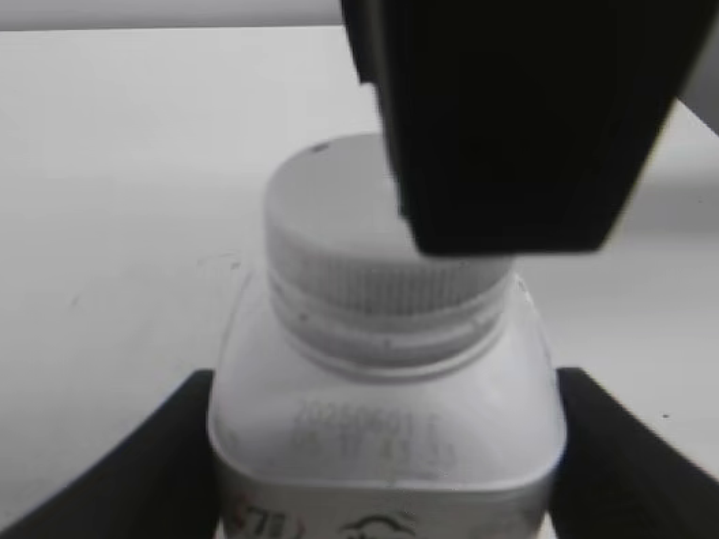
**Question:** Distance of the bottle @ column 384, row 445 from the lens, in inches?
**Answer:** The bottle @ column 384, row 445 appears at a camera distance of 4in.

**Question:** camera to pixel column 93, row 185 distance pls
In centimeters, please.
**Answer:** Pixel column 93, row 185 has a depth from the camera of 34cm.

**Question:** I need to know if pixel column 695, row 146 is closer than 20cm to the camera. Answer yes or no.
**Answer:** no

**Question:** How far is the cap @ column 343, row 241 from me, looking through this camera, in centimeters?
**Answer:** The distance from the camera to the cap @ column 343, row 241 is 9cm.

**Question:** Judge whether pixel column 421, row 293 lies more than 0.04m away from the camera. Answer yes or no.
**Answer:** yes

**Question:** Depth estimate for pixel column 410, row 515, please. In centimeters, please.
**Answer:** Pixel column 410, row 515 sits 10cm from the camera.

